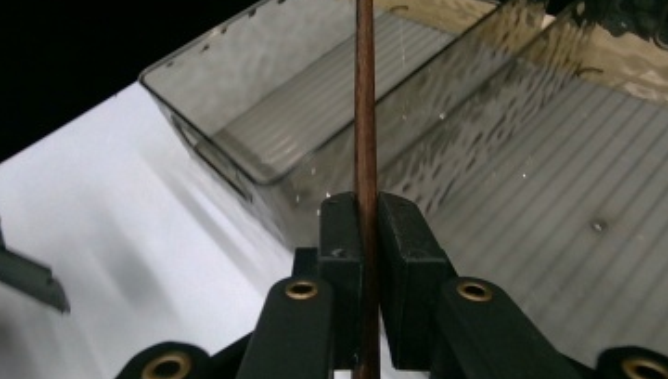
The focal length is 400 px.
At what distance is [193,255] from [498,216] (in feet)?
0.644

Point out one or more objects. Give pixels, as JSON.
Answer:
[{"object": "brown wooden chopstick", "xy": [364, 91]}]

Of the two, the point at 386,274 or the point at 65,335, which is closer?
the point at 386,274

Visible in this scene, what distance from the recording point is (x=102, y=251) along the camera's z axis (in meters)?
0.284

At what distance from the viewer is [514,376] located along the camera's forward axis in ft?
0.165

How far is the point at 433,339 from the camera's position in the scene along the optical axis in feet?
0.241

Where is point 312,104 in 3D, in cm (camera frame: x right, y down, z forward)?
(-1.8, -7.0, 33.5)

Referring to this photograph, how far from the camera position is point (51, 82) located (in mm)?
471

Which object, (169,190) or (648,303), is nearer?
(648,303)

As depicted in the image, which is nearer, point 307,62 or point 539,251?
point 539,251

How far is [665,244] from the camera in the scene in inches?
8.53

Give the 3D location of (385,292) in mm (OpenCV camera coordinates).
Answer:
(11, 22, 85)

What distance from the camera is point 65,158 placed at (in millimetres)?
355

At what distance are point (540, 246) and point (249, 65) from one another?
0.248 metres

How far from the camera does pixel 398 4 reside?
401 mm

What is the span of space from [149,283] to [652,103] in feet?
1.172

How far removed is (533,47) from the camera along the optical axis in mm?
226

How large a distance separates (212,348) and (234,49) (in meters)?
0.216
